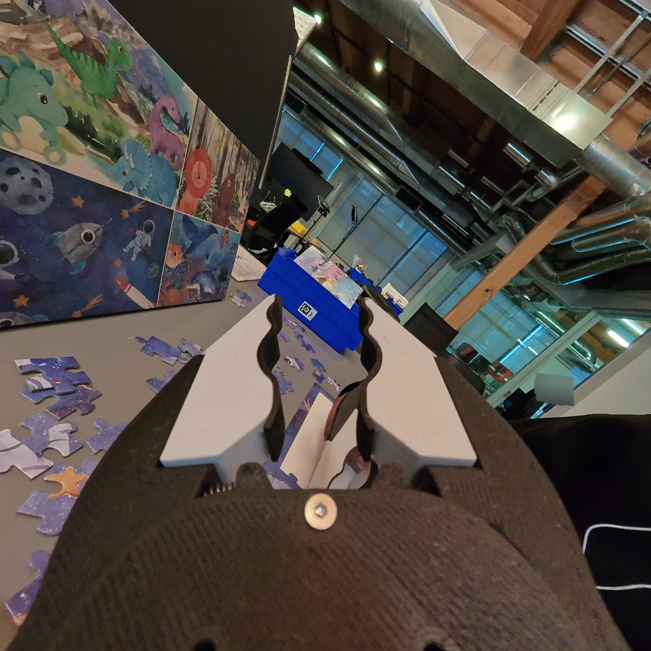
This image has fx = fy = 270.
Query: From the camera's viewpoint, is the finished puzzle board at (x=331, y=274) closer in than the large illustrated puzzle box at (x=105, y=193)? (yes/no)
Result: No.
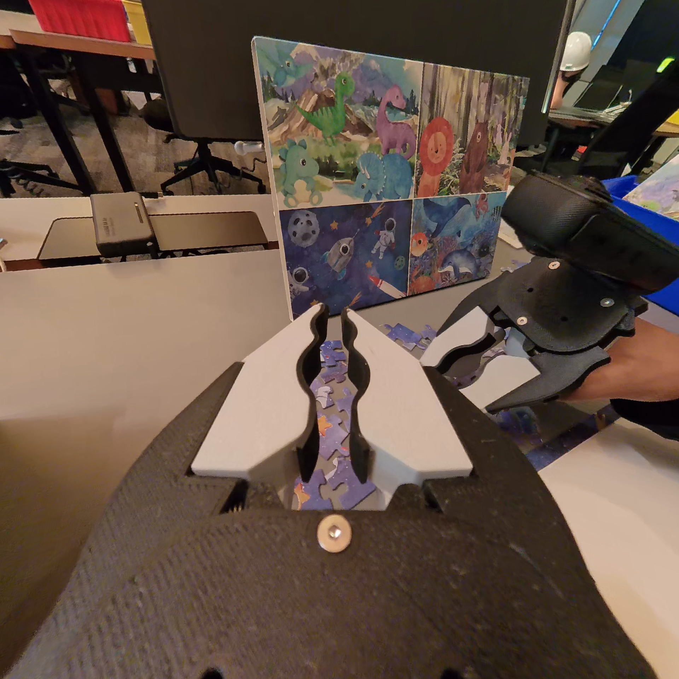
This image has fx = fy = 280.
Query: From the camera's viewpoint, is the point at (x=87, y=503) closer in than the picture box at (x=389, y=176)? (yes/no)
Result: Yes.
